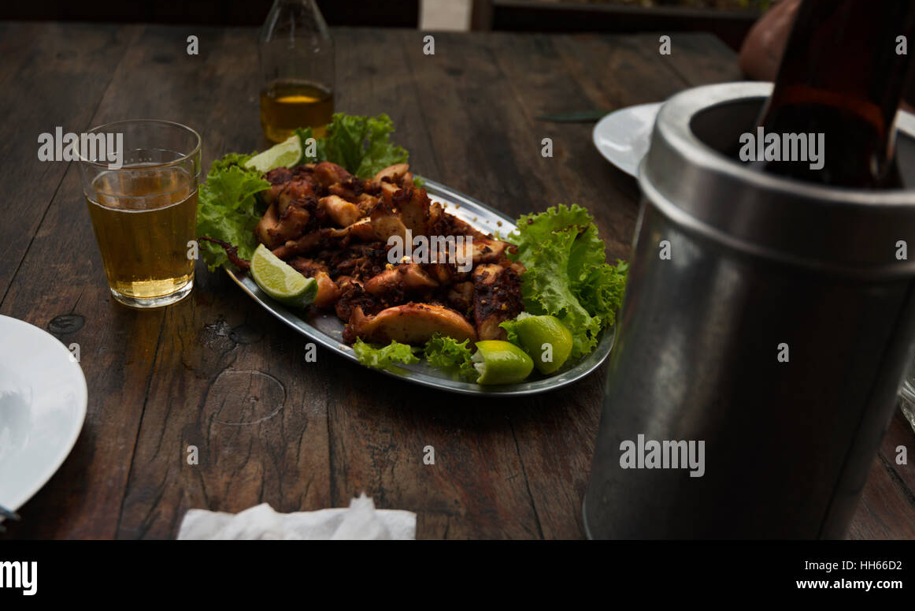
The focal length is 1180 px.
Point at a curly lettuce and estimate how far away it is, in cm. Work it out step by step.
Location: (569, 274)
Opposite edges: (541, 213), (596, 344)
Size in pixels = √((596 − 541)² + (344 − 213)²) = 142 px
Actual size ≈ 7.5 cm
Distance = focal length × actual size ÷ size in pixels = 1180 × 7.5 ÷ 142 = 62.3 cm
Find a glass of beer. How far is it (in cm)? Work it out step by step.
Location: (143, 206)
Opposite edges: (135, 119), (153, 306)
Size in pixels = √((153 − 135)² + (306 − 119)²) = 188 px
Actual size ≈ 9.9 cm
Distance = focal length × actual size ÷ size in pixels = 1180 × 9.9 ÷ 188 = 62.1 cm
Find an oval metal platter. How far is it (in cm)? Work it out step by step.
Location: (424, 371)
Opposite edges: (227, 273), (611, 344)
Size in pixels = √((611 − 227)² + (344 − 273)²) = 391 px
Actual size ≈ 20.1 cm
Distance = focal length × actual size ÷ size in pixels = 1180 × 20.1 ÷ 391 = 60.7 cm
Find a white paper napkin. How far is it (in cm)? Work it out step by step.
Location: (302, 523)
Opposite edges: (181, 525), (415, 521)
Size in pixels = √((415 − 181)² + (525 − 521)²) = 234 px
Actual size ≈ 10.0 cm
Distance = focal length × actual size ÷ size in pixels = 1180 × 10.0 ÷ 234 = 50.4 cm
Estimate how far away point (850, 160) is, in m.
0.44
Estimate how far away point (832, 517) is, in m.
0.46
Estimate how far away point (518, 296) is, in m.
0.61
